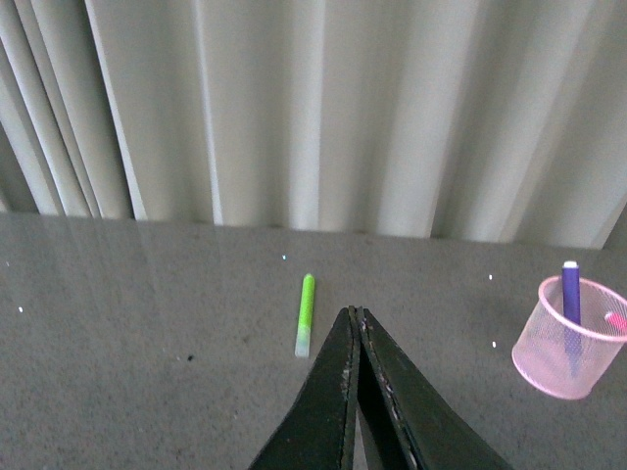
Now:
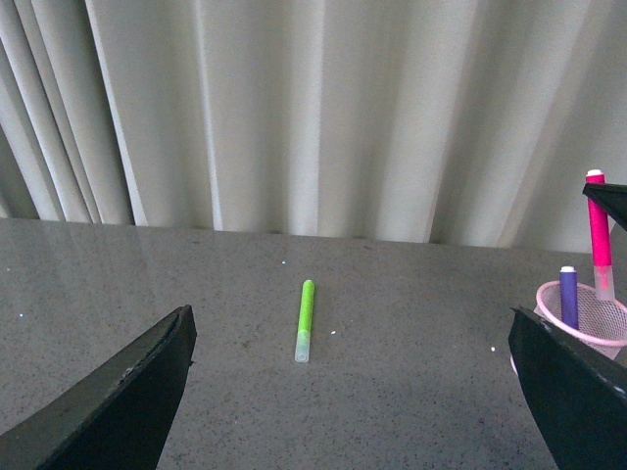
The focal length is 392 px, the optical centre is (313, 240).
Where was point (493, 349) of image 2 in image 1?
[494, 344]
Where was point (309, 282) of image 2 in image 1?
[309, 277]
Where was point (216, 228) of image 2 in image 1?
[216, 222]
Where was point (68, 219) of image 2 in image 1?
[67, 214]
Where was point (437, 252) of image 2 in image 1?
[438, 247]
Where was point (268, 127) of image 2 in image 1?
[269, 121]
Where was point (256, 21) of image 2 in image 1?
[256, 12]
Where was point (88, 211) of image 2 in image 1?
[88, 205]
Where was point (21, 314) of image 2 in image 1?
[20, 308]
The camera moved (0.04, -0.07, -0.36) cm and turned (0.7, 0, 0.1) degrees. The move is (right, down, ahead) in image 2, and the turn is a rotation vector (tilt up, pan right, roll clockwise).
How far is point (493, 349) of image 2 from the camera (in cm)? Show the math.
In image 1: (494, 344)
Lens distortion: small
Corrected for the turn = (494, 344) rotated by (-0.7, 0, -0.1) degrees = (495, 349)
Shift in x = 495 - 493 = 2 px, too small to triangulate
Depth ~ 46.5 cm
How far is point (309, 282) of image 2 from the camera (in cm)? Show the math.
In image 1: (309, 277)
Lens distortion: small
Corrected for the turn = (309, 277) rotated by (-0.7, 0, -0.1) degrees = (309, 282)
Shift in x = 309 - 309 = 0 px, too small to triangulate
Depth ~ 53.9 cm
